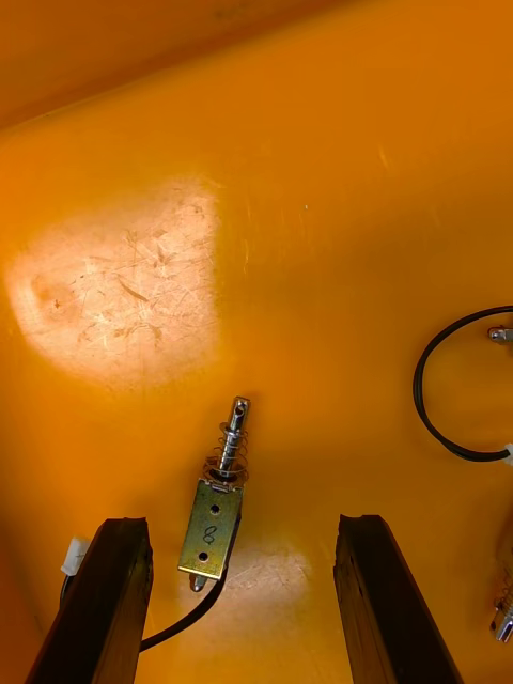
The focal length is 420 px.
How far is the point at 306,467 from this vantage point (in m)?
0.135

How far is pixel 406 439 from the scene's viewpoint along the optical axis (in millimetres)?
131

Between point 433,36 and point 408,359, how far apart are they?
0.304ft

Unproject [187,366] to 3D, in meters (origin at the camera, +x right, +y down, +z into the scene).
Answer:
(-0.019, 0.011, 0.134)

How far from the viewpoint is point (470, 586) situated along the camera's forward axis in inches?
5.34

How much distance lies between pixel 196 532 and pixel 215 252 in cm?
8.4

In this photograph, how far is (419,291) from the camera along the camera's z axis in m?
0.126

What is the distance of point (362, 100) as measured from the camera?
0.121m

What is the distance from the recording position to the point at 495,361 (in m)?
0.126

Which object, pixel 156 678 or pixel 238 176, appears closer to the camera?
pixel 238 176

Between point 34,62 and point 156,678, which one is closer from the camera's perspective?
point 34,62

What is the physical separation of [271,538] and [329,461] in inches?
1.30

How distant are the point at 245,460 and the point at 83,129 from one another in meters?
0.114

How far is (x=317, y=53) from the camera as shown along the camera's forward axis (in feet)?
0.394

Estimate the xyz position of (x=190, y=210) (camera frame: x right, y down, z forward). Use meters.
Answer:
(-0.017, -0.037, 0.128)

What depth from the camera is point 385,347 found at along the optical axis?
12.8cm

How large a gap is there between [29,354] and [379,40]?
0.143m

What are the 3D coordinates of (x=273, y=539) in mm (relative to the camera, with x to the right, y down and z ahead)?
(9, 69, 139)

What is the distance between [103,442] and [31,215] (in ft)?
0.252

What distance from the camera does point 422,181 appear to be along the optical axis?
4.79 inches
